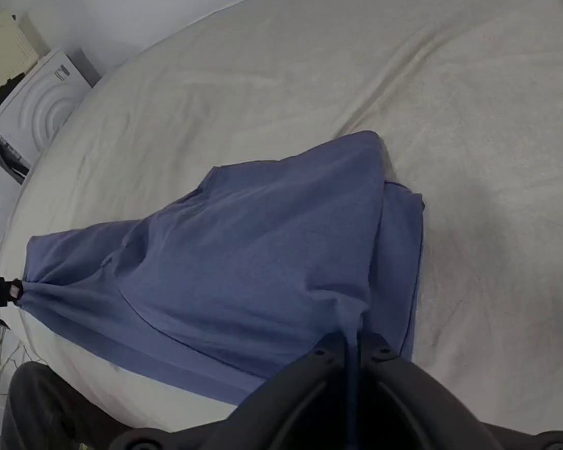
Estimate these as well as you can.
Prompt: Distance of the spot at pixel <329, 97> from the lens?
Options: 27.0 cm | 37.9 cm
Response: 27.0 cm

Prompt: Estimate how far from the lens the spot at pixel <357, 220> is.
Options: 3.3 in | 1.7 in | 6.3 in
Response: 6.3 in

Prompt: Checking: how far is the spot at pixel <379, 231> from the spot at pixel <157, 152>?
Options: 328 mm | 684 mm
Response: 328 mm

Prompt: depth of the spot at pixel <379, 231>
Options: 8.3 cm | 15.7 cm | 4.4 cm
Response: 15.7 cm

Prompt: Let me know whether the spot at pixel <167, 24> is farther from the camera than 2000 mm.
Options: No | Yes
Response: No

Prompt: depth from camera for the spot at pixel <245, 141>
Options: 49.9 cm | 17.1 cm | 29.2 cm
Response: 29.2 cm

